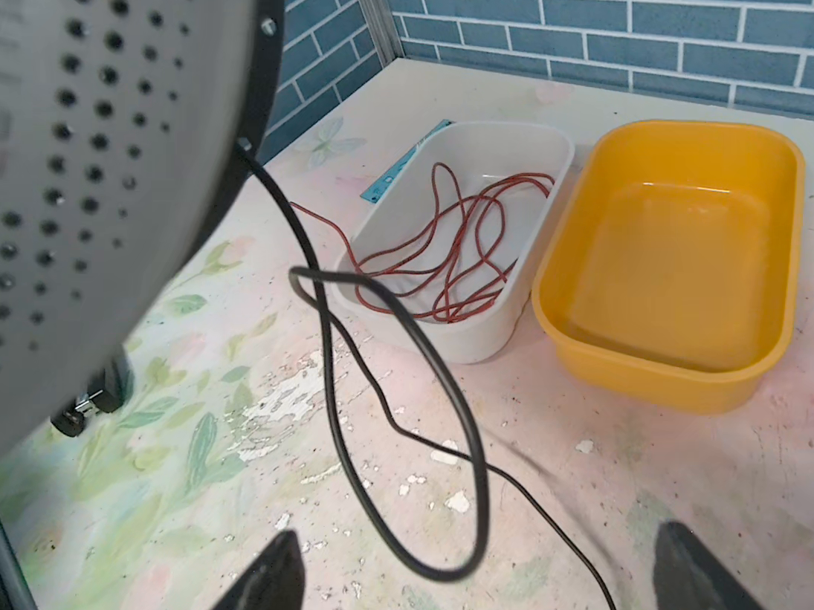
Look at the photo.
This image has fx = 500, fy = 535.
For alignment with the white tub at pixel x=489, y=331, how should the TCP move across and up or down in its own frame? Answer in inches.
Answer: The alignment correction needed for the white tub at pixel x=489, y=331 in gripper coordinates is 0.6 inches right and 4.9 inches down.
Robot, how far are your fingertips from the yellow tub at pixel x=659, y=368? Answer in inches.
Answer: About 9.4 inches from the yellow tub at pixel x=659, y=368.
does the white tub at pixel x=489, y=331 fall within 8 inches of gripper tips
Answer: no
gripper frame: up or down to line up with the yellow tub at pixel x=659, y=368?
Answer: To aim directly at the yellow tub at pixel x=659, y=368, the end effector must shift, in its own frame, down.
